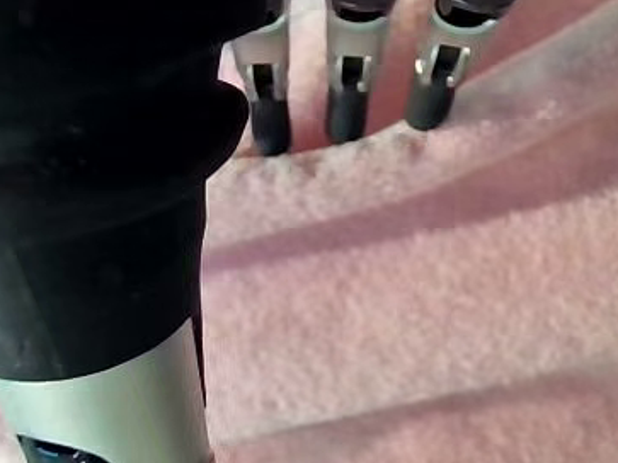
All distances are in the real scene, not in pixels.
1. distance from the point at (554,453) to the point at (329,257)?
16.3 cm
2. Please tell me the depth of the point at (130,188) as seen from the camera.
5.5 cm
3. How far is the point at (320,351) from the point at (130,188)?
17.7 cm
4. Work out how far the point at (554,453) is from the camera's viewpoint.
25.8 cm
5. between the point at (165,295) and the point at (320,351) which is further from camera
the point at (320,351)
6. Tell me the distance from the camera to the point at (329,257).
21.2 cm
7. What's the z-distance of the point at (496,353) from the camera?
22.3 cm
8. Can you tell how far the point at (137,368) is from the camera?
7.5 cm
